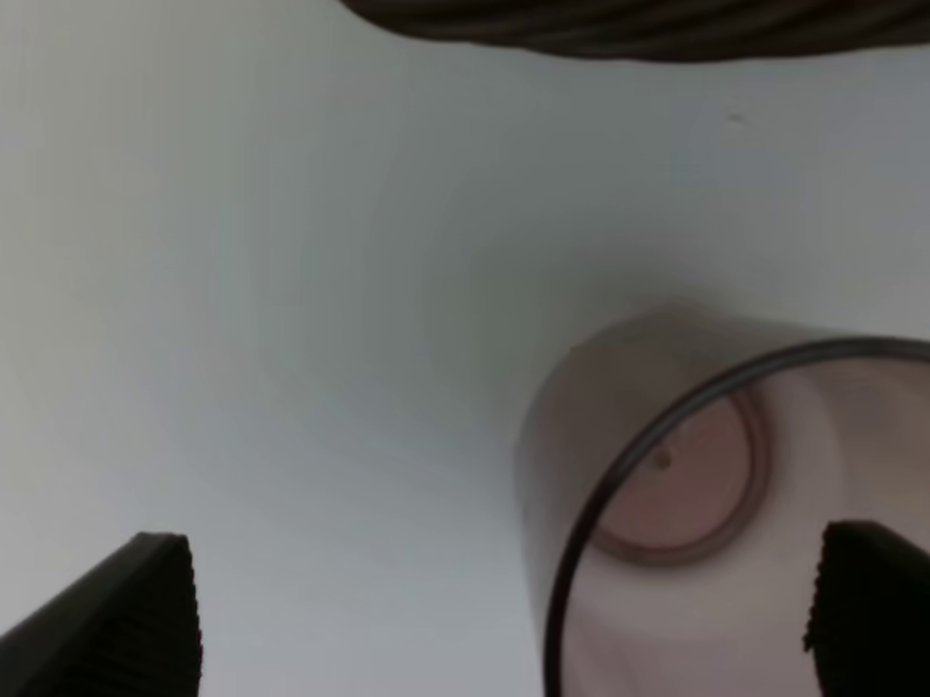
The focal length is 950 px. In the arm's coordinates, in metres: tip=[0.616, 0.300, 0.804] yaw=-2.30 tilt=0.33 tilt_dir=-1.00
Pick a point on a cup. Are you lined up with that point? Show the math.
Cup: pixel (705, 527)
Spot straight below the gripper: (461, 442)
Gap right in the image: about 0.051 m
Gap up in the image: about -0.018 m
Image right, in the arm's axes = (cos(yaw), sin(yaw)) = (cos(-2.30), sin(-2.30)) = (-0.666, -0.746)
Image up, in the arm's axes = (-sin(yaw), cos(yaw)) = (0.746, -0.666)
Move = gap right * image right + gap up * image up = 0.051 * (-0.666, -0.746) + (-0.018) * (0.746, -0.666) = (-0.047, -0.026) m
New position = tip + move = (0.616, 0.300) + (-0.047, -0.026) = (0.569, 0.274) m
Length of the move = sqrt((-0.047)^2 + (-0.026)^2) = 0.054 m
Lined up (within 0.02 m)? 0.054 >= 0.02, so no
